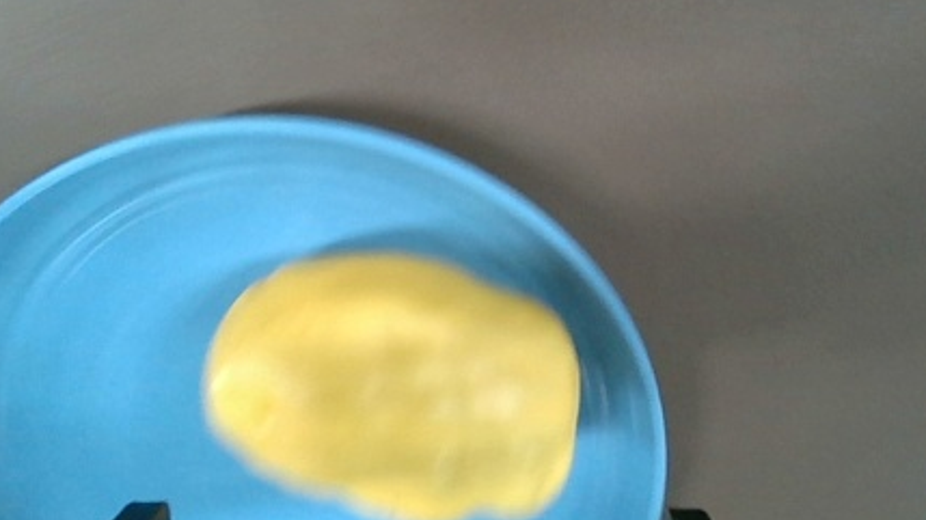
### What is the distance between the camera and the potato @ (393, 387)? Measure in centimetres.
18.3 centimetres

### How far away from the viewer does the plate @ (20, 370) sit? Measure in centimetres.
22.0 centimetres

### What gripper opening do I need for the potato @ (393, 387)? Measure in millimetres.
60 millimetres

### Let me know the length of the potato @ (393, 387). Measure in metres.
0.087 metres

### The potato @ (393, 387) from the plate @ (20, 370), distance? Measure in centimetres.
10.9 centimetres

